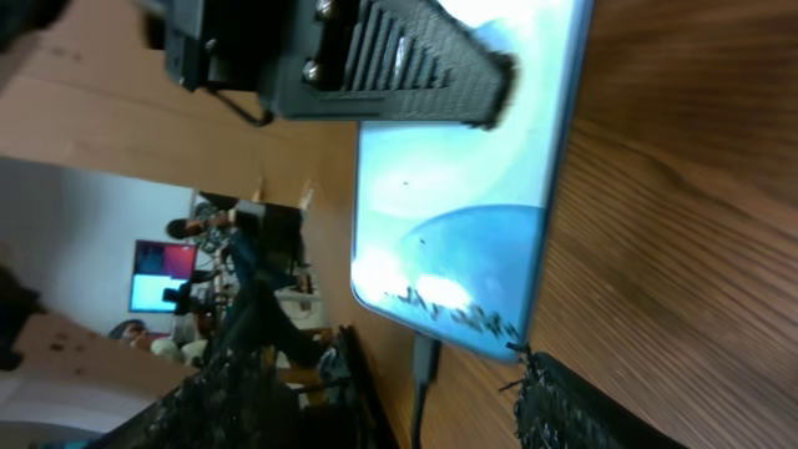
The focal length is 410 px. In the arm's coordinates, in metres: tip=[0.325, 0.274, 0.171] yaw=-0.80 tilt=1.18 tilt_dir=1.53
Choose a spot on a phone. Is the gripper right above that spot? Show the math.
Phone: pixel (455, 192)
Going straight down, the gripper lands at: (740, 365)
Offset right in the picture ≈ -0.014 m
Offset up in the picture ≈ 0.056 m
Picture right, in the arm's axes = (cos(yaw), sin(yaw)) = (cos(-0.80), sin(-0.80)) = (0.697, -0.717)
Picture up, in the arm's axes = (-sin(yaw), cos(yaw)) = (0.717, 0.697)
Move = offset right · picture right + offset up · picture up = -0.014 · (0.697, -0.717) + 0.056 · (0.717, 0.697) = (0.030, 0.049) m
New position = tip + move = (0.325, 0.274) + (0.030, 0.049) = (0.355, 0.323) m
Distance to move = √(0.030² + 0.049²) = 0.057 m
Lined up (within 0.02 m)? 0.057 ≥ 0.02, so no
